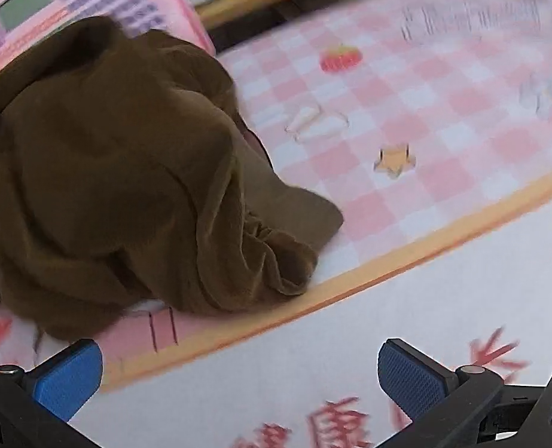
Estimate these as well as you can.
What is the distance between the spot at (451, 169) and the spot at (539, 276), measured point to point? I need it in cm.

about 8.6 cm

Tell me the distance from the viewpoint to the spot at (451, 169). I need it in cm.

about 24.8 cm

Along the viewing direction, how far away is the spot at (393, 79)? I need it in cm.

about 32.0 cm

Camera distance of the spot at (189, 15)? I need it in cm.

about 41.9 cm

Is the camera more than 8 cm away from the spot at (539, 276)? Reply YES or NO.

YES

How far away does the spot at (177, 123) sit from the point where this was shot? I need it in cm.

about 18.5 cm

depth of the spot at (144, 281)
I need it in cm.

about 23.5 cm

